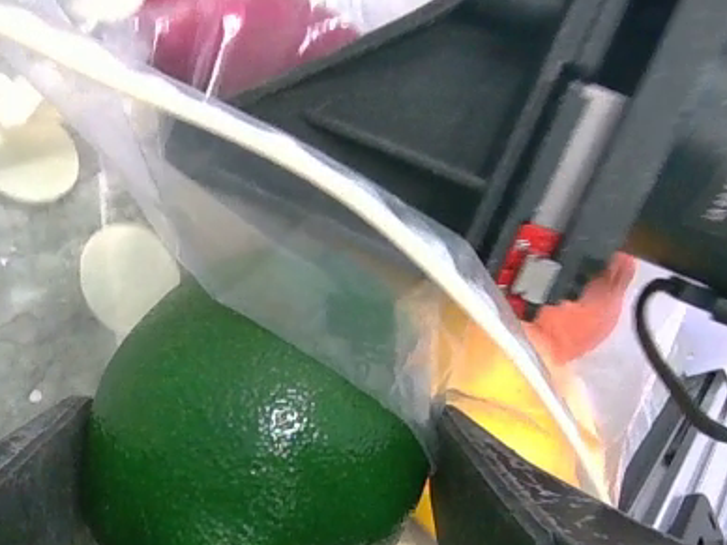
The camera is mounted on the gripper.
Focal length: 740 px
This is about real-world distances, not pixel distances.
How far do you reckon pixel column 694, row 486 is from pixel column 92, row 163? 16.7 inches.
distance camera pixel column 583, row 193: 6.0 inches.
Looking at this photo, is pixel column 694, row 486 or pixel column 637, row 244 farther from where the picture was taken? Pixel column 694, row 486.
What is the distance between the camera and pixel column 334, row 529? 4.8 inches.
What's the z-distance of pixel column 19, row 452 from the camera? 4.2 inches.
